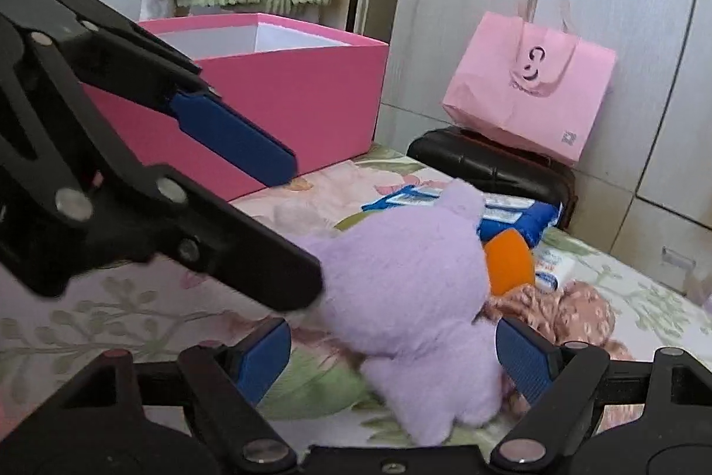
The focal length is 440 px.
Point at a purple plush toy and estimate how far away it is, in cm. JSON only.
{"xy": [406, 280], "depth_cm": 16.9}
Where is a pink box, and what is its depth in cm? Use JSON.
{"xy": [305, 82], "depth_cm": 31.9}
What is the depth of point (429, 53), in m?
1.035
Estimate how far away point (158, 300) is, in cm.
21.4
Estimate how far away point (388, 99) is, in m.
1.146
